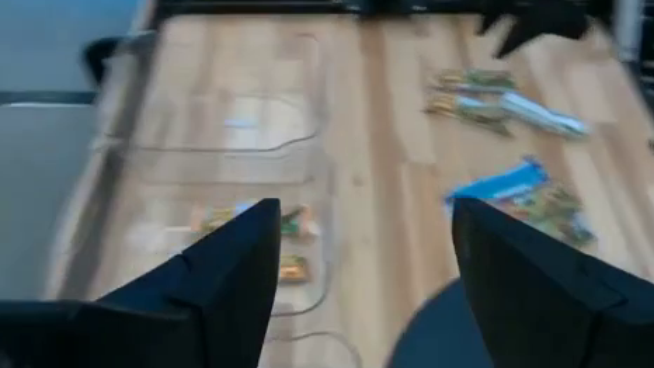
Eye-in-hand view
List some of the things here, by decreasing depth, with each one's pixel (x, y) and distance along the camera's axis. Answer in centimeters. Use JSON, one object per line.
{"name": "clear plastic container", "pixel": [232, 114], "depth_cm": 63.9}
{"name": "blue snack packet", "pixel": [531, 174], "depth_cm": 57.0}

